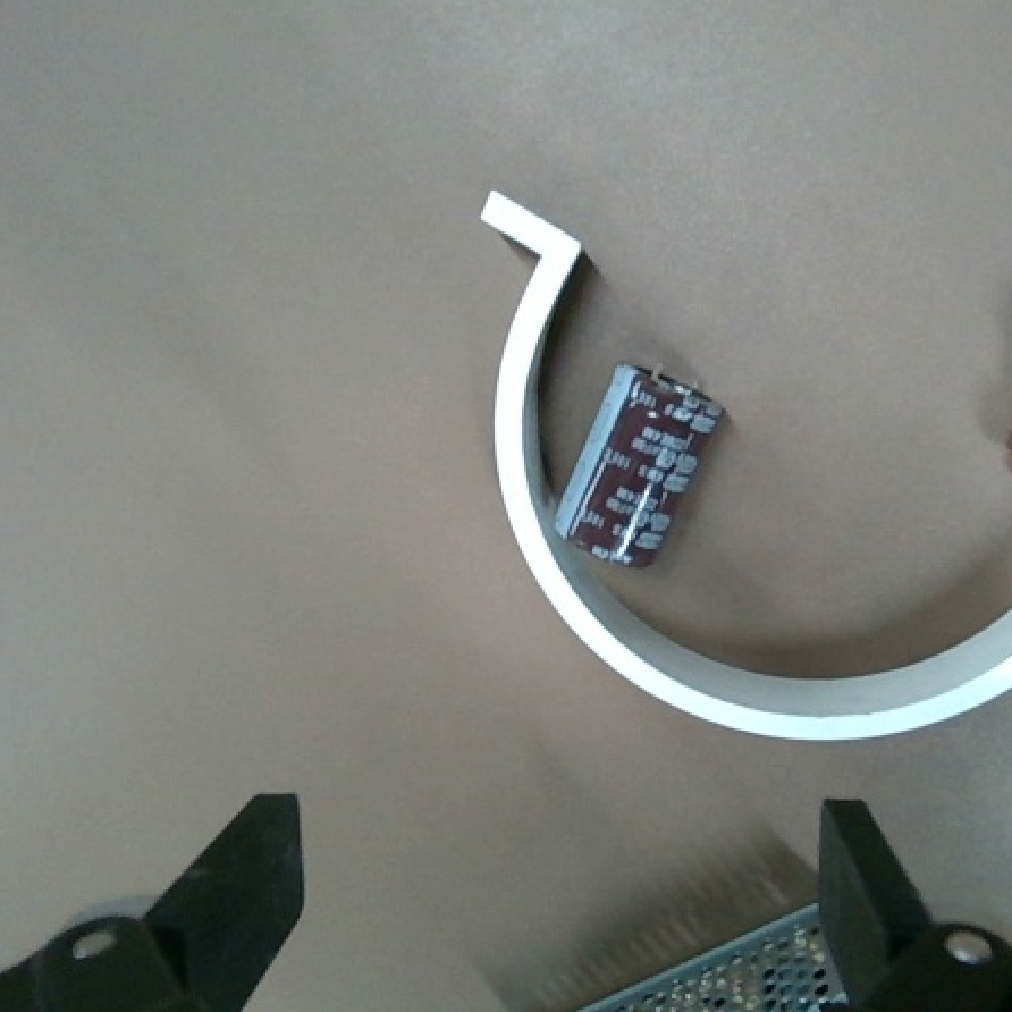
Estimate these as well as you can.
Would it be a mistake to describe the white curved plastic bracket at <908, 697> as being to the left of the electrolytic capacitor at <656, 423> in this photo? yes
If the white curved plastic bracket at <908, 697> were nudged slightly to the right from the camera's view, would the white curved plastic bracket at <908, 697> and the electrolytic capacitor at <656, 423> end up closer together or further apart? further apart
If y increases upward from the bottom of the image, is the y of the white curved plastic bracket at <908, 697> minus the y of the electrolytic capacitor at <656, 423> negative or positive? negative
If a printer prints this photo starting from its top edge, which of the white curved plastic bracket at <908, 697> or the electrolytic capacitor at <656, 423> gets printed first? the electrolytic capacitor
